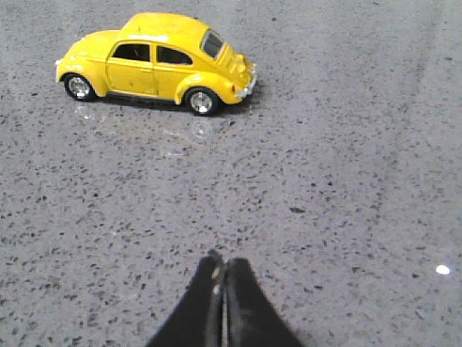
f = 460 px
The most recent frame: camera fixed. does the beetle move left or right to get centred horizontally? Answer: right
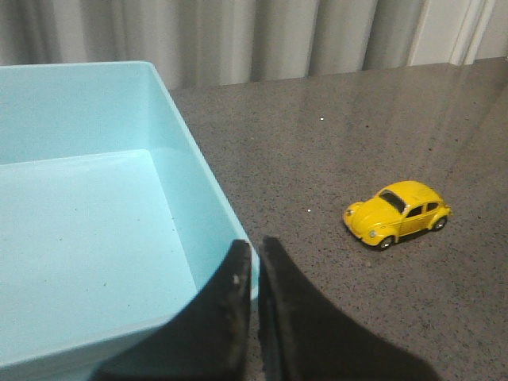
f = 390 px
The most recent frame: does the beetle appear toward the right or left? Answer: right
